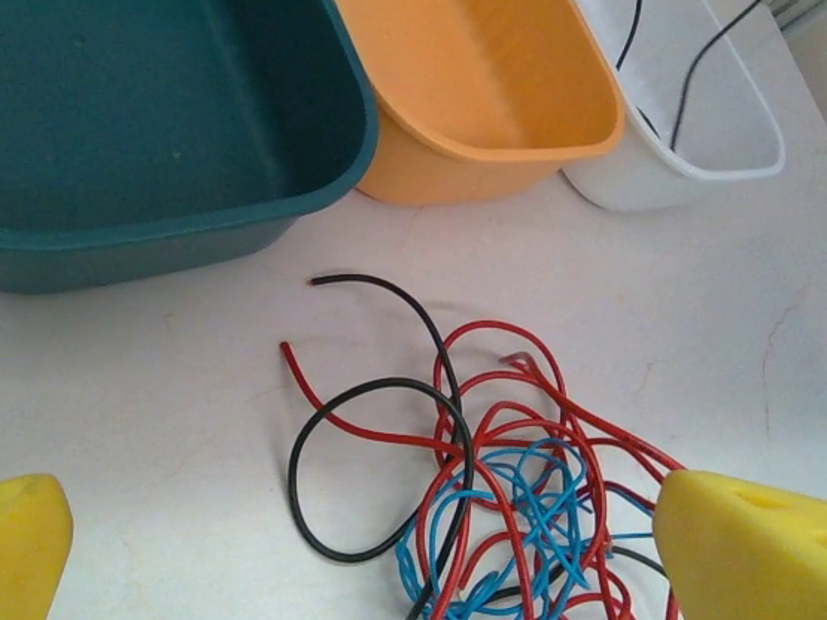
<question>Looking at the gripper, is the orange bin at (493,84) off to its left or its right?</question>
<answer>right</answer>
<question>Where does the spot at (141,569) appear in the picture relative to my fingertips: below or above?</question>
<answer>below</answer>
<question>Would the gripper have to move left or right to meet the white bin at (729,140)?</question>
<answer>right</answer>
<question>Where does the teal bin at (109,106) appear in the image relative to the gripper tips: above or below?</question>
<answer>above</answer>
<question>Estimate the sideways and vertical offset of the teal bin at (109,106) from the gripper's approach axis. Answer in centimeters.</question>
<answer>left 10.2, up 3.4</answer>
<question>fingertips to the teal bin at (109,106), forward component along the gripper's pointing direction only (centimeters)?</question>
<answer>17.7</answer>
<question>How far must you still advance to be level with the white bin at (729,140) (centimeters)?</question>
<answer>34.2</answer>
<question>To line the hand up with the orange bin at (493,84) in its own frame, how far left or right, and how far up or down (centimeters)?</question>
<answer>right 8.4, up 2.8</answer>
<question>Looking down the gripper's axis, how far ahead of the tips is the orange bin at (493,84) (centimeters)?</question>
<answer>30.8</answer>
